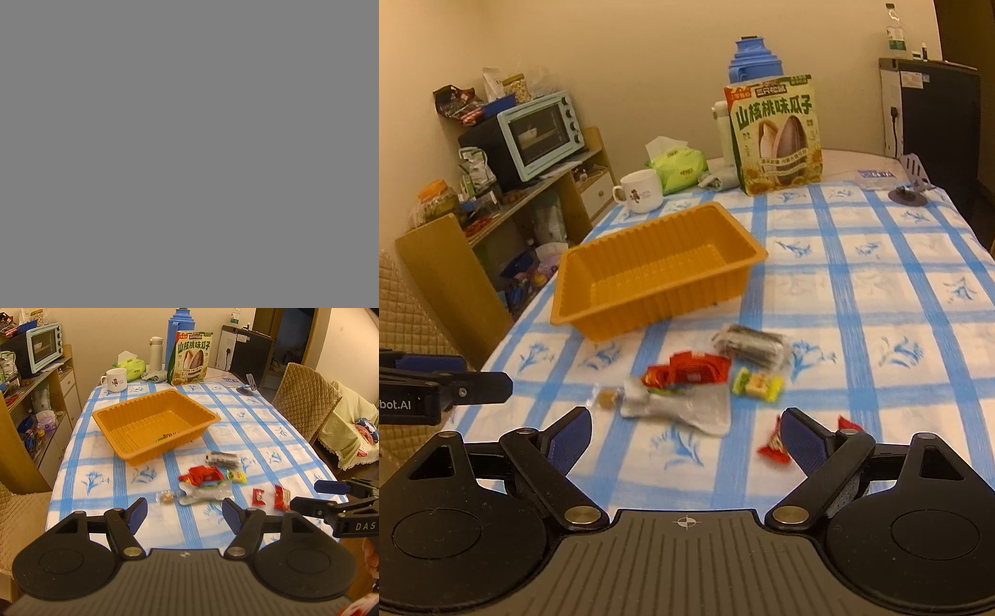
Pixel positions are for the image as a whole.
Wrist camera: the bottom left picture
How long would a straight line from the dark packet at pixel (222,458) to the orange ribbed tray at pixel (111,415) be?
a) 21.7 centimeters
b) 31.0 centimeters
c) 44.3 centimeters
b
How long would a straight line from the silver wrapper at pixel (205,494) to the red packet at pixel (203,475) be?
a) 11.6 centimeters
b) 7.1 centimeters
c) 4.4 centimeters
c
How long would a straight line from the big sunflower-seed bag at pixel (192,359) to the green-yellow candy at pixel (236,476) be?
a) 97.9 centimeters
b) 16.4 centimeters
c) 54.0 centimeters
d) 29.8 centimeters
c
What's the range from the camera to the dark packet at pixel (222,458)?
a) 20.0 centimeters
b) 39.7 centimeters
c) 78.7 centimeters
b
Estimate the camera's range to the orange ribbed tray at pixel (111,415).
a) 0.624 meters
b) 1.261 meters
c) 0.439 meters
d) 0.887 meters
c
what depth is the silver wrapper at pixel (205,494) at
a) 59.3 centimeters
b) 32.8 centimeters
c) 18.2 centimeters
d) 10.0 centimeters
b
